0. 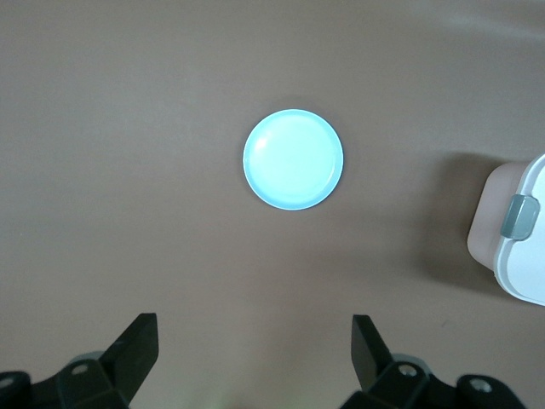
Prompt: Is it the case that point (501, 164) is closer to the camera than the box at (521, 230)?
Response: no

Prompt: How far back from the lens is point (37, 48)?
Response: 619 mm

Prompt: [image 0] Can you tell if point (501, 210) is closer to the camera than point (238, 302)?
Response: yes

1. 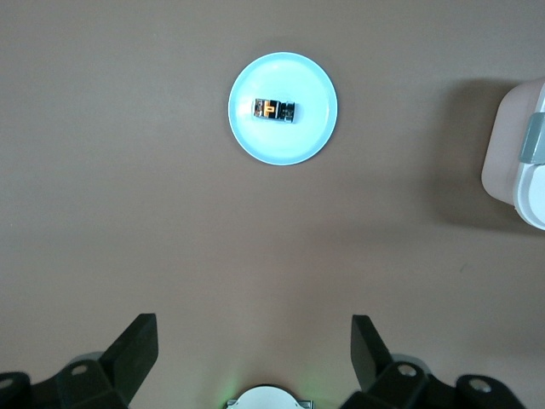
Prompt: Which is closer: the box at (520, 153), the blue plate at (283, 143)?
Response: the box

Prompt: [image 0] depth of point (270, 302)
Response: 668 mm

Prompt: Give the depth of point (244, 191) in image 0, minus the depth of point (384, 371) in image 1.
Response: 531 mm

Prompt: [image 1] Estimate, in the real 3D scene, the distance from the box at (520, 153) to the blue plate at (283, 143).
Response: 347 mm

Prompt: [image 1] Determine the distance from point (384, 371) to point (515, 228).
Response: 638 mm

